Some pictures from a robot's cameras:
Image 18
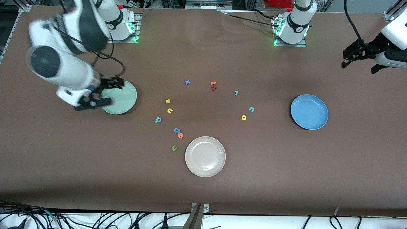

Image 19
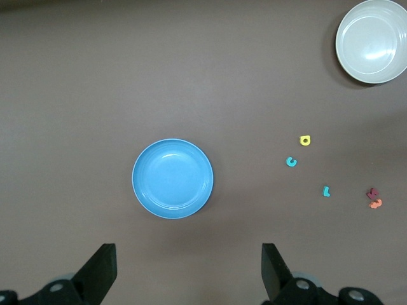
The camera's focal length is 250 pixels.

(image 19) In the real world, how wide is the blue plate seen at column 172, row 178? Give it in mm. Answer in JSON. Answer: {"value_mm": 198}
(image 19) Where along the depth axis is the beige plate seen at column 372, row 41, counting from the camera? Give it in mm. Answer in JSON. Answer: {"value_mm": 602}
